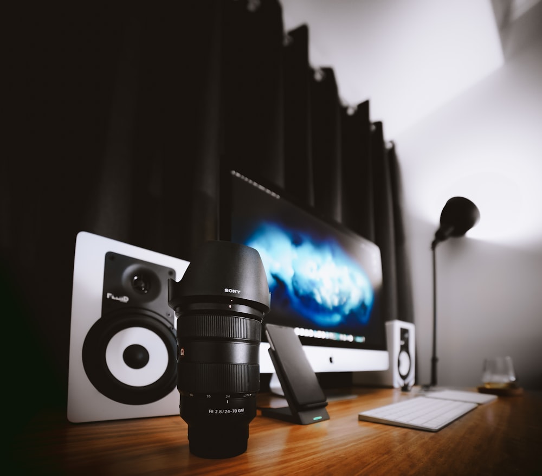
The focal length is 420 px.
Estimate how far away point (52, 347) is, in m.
0.79
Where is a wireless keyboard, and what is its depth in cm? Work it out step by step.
Location: (419, 412)
Endpoints: (357, 417), (477, 406)
Apparent span = √((477 - 357)² + (417 - 406)²) = 121 px
Physical span ≈ 19.3 cm
Distance = focal length · physical span / apparent span = 420 · 19.3 / 121 = 67.0 cm
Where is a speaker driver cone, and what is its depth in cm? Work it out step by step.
Location: (131, 357)
Endpoints: (91, 328), (174, 387)
Apparent span = √((174 - 91)² + (387 - 328)²) = 102 px
Physical span ≈ 14.8 cm
Distance = focal length · physical span / apparent span = 420 · 14.8 / 102 = 60.9 cm
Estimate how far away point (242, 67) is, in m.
1.31
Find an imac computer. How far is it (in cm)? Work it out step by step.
Location: (310, 275)
Endpoints: (230, 169), (380, 370)
Apparent span = √((380 - 230)² + (370 - 169)²) = 251 px
Physical span ≈ 54.5 cm
Distance = focal length · physical span / apparent span = 420 · 54.5 / 251 = 91.2 cm
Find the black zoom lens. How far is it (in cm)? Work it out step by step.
Location: (219, 345)
Endpoints: (215, 457), (224, 243)
Apparent span = √((224 - 215)² + (457 - 243)²) = 214 px
Physical span ≈ 22.6 cm
Distance = focal length · physical span / apparent span = 420 · 22.6 / 214 = 44.4 cm
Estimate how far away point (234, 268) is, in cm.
44.5
